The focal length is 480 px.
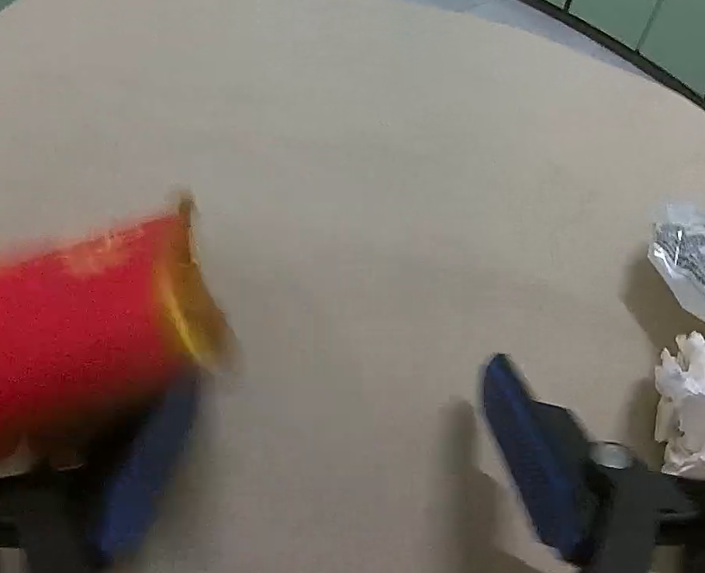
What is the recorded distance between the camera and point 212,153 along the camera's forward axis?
0.539 feet

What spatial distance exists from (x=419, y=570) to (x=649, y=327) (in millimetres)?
120

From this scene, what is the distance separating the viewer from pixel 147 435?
3.06 inches

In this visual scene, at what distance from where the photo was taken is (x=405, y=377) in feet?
0.424

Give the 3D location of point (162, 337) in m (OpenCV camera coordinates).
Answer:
(-0.033, 0.010, 0.079)

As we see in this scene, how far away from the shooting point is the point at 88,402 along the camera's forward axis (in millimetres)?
73

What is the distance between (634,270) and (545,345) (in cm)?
6.3

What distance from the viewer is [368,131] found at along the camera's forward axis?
0.611 feet

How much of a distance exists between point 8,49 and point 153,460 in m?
0.247

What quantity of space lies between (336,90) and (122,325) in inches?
6.27

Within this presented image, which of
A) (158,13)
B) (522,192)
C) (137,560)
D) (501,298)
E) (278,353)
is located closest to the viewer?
(137,560)

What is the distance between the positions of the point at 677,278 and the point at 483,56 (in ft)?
0.569

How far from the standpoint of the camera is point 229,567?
0.093 metres

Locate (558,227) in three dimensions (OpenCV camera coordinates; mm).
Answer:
(81, -22, 174)

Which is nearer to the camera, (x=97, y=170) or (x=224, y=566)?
(x=224, y=566)

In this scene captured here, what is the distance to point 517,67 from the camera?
0.810 ft

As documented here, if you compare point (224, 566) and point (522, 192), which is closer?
point (224, 566)

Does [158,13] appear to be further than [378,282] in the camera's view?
Yes

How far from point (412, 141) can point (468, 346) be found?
0.092 m

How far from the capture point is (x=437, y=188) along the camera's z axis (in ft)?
0.570

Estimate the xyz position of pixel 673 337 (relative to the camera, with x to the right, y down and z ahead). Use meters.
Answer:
(0.123, 0.023, 0.152)

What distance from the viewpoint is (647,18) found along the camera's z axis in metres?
1.409

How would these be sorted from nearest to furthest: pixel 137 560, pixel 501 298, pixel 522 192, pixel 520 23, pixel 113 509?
pixel 113 509 → pixel 137 560 → pixel 501 298 → pixel 522 192 → pixel 520 23
